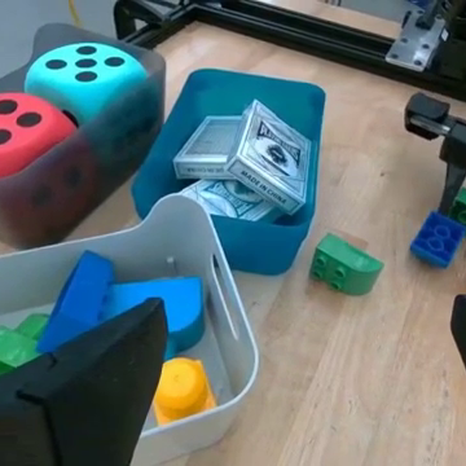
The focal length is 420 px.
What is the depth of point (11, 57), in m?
2.063
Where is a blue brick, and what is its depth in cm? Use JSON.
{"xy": [436, 244], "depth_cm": 33.4}
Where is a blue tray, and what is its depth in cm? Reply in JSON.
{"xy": [260, 245], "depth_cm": 29.6}
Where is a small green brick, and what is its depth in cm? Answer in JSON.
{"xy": [344, 266], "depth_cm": 30.5}
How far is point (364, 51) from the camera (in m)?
0.546
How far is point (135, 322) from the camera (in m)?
0.088
